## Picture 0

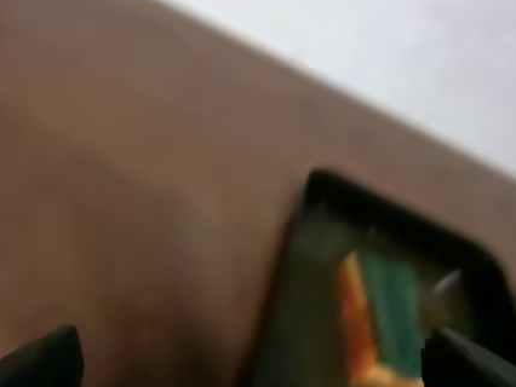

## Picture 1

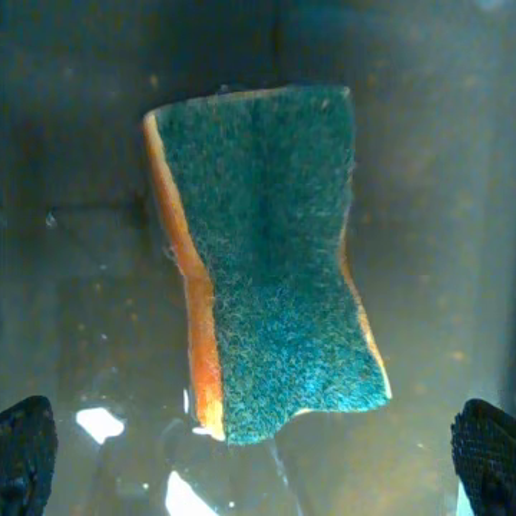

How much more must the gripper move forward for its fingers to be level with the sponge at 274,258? Roughly 1.5 in.
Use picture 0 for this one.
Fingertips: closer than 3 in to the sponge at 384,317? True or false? False.
